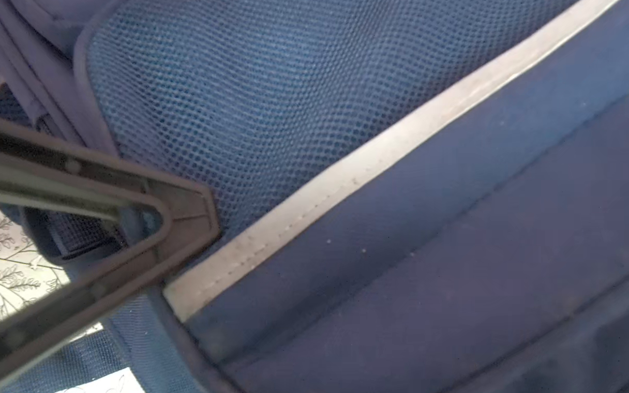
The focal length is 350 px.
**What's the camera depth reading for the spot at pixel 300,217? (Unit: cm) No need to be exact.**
Roughly 9 cm from the viewpoint.

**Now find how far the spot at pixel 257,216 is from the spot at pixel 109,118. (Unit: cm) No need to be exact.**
Roughly 5 cm in a straight line.

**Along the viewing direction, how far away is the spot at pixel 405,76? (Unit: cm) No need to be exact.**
Somewhere near 10 cm.

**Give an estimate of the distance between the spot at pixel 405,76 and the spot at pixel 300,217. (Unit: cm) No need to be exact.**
~5 cm

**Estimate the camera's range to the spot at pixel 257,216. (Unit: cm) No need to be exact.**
I'd say 9 cm.

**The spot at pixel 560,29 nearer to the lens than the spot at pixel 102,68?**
yes

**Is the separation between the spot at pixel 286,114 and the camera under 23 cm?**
yes

